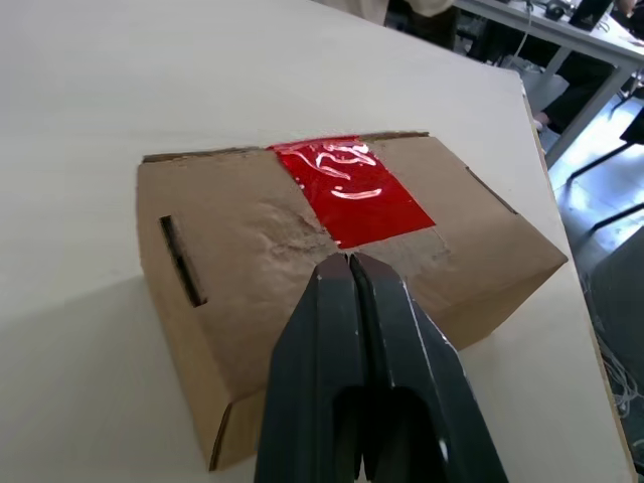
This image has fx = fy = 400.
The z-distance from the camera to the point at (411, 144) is 17.9 cm.
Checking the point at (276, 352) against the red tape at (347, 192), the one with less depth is the point at (276, 352).
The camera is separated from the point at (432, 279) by 12.2 cm.
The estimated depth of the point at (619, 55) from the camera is 102.2 cm.
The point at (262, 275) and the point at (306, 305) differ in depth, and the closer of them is the point at (306, 305).
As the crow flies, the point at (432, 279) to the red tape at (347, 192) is 4.4 cm.
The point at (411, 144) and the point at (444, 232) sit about 5.7 cm from each other.
